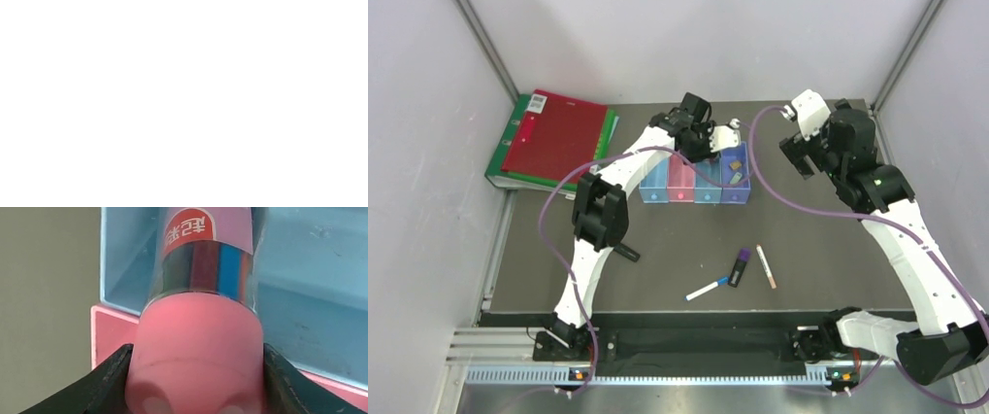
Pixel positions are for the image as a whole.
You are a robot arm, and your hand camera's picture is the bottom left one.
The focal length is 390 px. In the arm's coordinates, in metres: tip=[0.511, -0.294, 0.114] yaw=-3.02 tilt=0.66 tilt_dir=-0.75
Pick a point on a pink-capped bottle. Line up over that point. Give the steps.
Pink-capped bottle: at (194, 353)
Spot straight below the gripper: (258, 294)
Error right in the picture ≈ 0.014 m (measured in the arm's xy plane; from this camera angle, the point appears left of the landing spot)
Error up in the picture ≈ 0.018 m (measured in the arm's xy plane; from this camera angle, the point appears below the landing spot)
Picture right, in the arm's axes = (cos(yaw), sin(yaw)) = (cos(-3.02), sin(-3.02)) = (-0.993, -0.121)
Picture up, in the arm's axes = (-sin(yaw), cos(yaw)) = (0.121, -0.993)
Move = error right × picture right + error up × picture up = 0.014 × (-0.993, -0.121) + 0.018 × (0.121, -0.993) = (-0.012, -0.020) m
Goal = tip + move = (0.511, -0.294) + (-0.012, -0.020) = (0.499, -0.314) m
Length of the move = √((-0.012)² + (-0.020)²) = 0.023 m
Lined up already (within 0.02 m)? 0.023 ≥ 0.02, so no
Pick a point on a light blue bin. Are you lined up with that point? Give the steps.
Light blue bin: at (350, 273)
Spot straight below the gripper: (258, 294)
Error right in the picture ≈ 0.042 m
Error up in the picture ≈ 0.013 m
Picture right, in the arm's axes = (cos(yaw), sin(yaw)) = (cos(-3.02), sin(-3.02)) = (-0.993, -0.121)
Picture up, in the arm's axes = (-sin(yaw), cos(yaw)) = (0.121, -0.993)
Move = error right × picture right + error up × picture up = 0.042 × (-0.993, -0.121) + 0.013 × (0.121, -0.993) = (-0.040, -0.018) m
Goal = tip + move = (0.511, -0.294) + (-0.040, -0.018) = (0.471, -0.312) m
Length of the move = √((-0.040)² + (-0.018)²) = 0.044 m
Lined up (within 0.02 m)? 0.044 ≥ 0.02, so no
